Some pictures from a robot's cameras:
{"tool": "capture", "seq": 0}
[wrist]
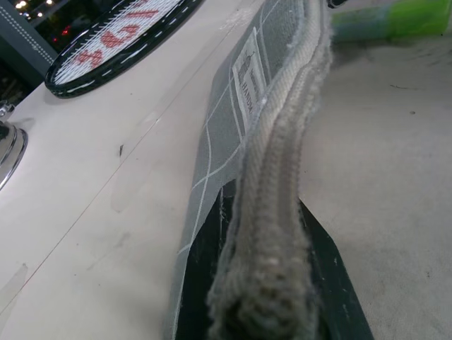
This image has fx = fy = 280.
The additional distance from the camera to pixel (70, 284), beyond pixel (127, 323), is 3.4 cm.
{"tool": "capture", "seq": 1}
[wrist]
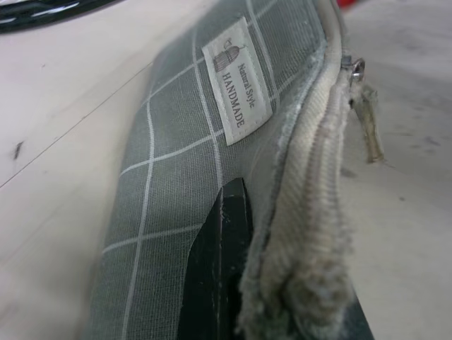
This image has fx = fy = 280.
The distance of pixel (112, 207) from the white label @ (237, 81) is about 8.2 cm.
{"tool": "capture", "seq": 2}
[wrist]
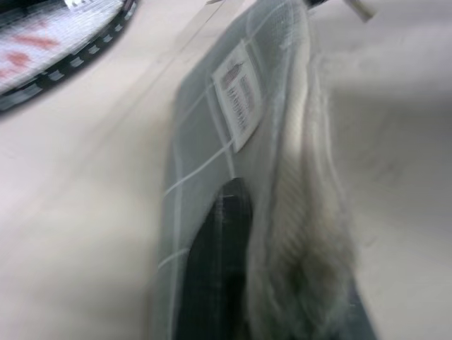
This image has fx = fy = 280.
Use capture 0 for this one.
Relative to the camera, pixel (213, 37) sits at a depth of 31.0 cm.
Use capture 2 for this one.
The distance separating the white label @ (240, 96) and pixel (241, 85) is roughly 0.6 cm.
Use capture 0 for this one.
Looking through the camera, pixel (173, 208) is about 17.4 cm away.
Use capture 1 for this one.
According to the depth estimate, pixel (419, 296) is 10.9 cm from the camera.
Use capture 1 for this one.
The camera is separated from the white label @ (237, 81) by 11.3 cm.
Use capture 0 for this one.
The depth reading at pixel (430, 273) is 10.0 cm.
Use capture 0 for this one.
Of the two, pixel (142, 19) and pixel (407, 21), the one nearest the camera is pixel (407, 21).
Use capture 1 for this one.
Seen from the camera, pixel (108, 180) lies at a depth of 14.4 cm.
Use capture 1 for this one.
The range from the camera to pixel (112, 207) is 13.2 cm.
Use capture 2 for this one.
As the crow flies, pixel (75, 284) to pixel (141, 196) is 5.7 cm.
